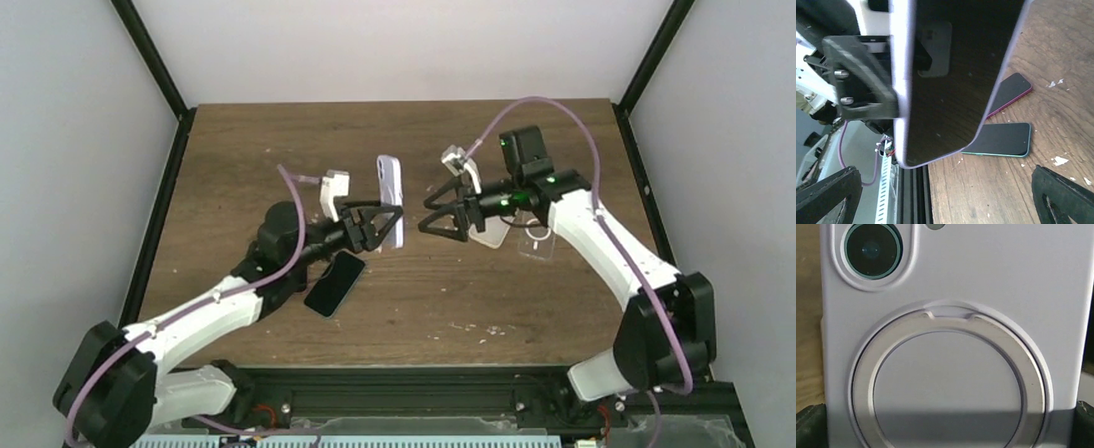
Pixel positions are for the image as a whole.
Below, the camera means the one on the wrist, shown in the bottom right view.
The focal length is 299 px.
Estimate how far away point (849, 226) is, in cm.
7.7
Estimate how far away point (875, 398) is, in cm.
8.4
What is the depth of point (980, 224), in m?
0.077
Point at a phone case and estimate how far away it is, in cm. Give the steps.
Position in the image: (956, 241)
Edge pixels: (823, 309), (1089, 309)
Span in the image = 1089 - 823 = 266 px
Real span ≈ 7.3 cm
Distance from the camera = focal length · real span / span in the image = 299 · 7.3 / 266 = 8.2 cm
